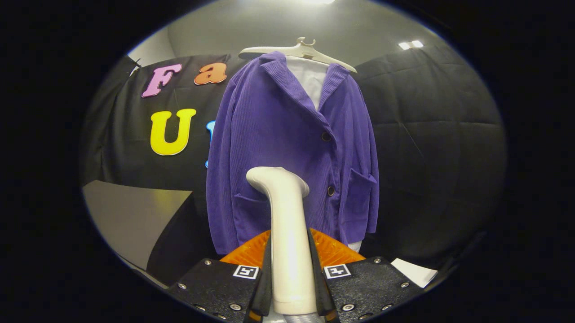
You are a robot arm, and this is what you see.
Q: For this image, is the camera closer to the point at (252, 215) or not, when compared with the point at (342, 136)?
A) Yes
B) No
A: A) Yes
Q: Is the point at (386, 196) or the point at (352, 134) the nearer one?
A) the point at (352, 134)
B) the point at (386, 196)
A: A) the point at (352, 134)
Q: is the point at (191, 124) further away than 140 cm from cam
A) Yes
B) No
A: B) No
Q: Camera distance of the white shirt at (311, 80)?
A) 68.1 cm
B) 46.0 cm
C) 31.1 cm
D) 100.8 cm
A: C) 31.1 cm
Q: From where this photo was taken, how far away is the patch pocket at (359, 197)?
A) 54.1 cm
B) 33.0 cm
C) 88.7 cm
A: B) 33.0 cm
